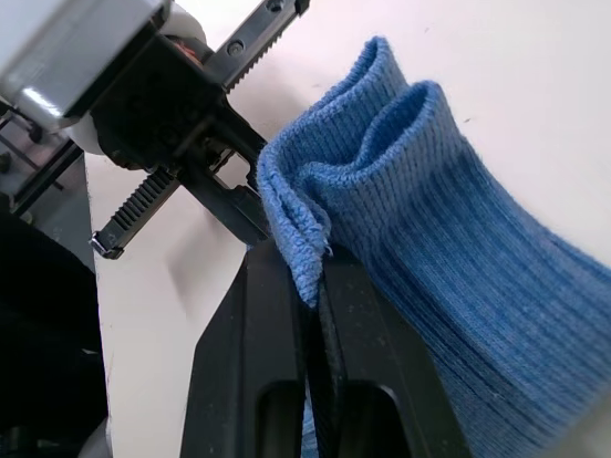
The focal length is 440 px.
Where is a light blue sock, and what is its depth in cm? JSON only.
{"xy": [375, 174], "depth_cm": 8.3}
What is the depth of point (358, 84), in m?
0.090
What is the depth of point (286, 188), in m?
0.081
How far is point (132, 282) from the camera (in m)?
0.209
